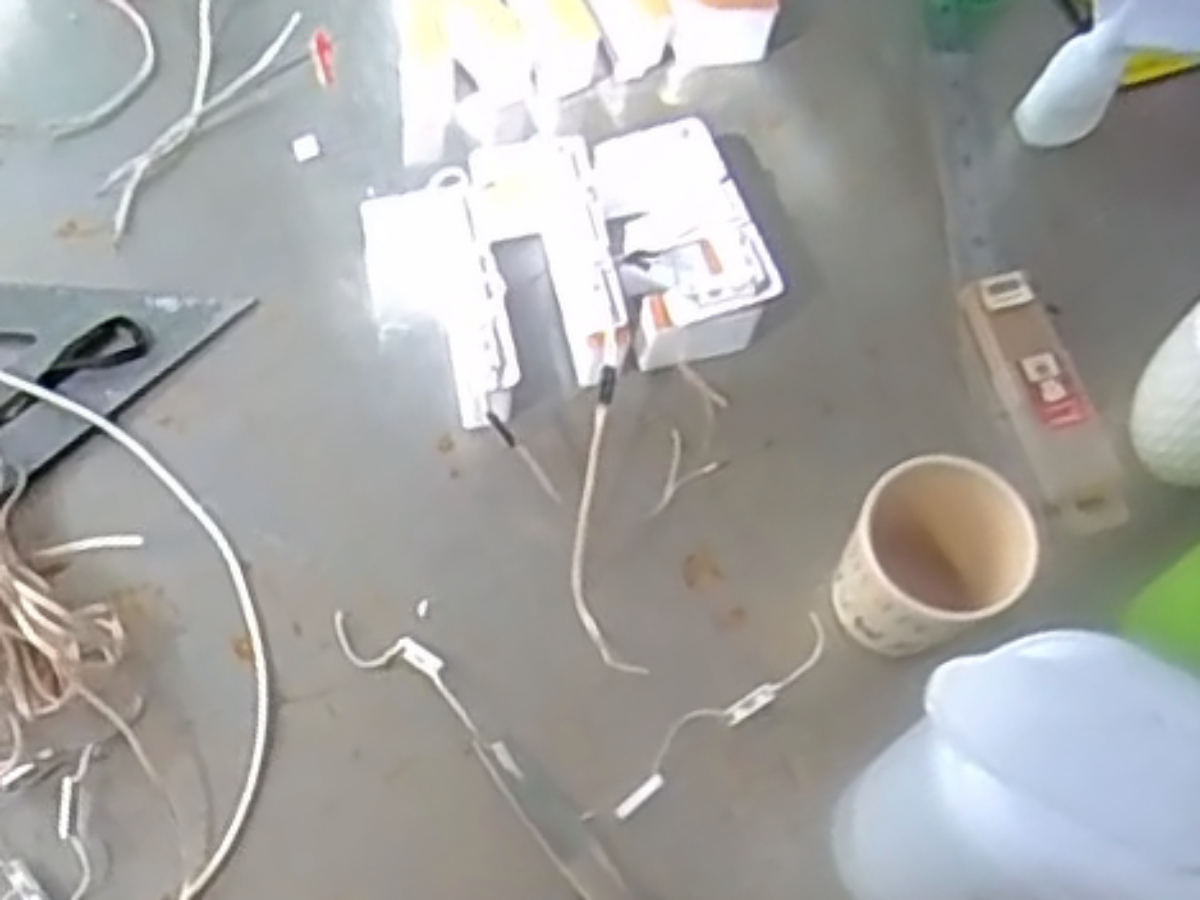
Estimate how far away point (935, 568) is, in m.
0.61
